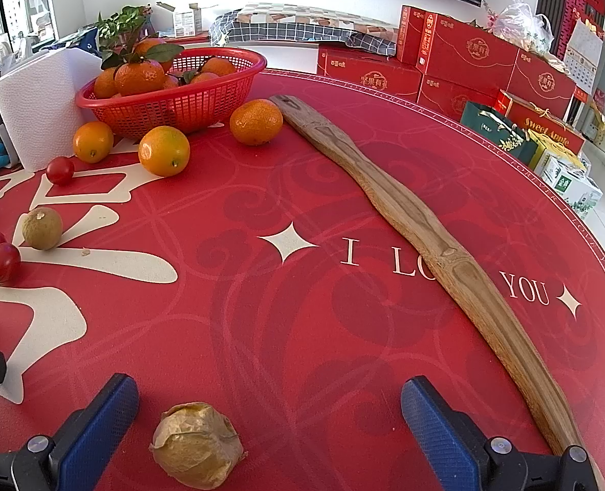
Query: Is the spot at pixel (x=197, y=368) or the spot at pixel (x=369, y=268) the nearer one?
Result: spot at pixel (x=197, y=368)
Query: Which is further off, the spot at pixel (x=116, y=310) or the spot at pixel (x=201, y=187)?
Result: spot at pixel (x=201, y=187)
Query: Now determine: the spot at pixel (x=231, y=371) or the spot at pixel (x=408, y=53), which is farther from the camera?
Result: spot at pixel (x=408, y=53)
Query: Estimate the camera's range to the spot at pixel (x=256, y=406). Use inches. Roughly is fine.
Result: 4
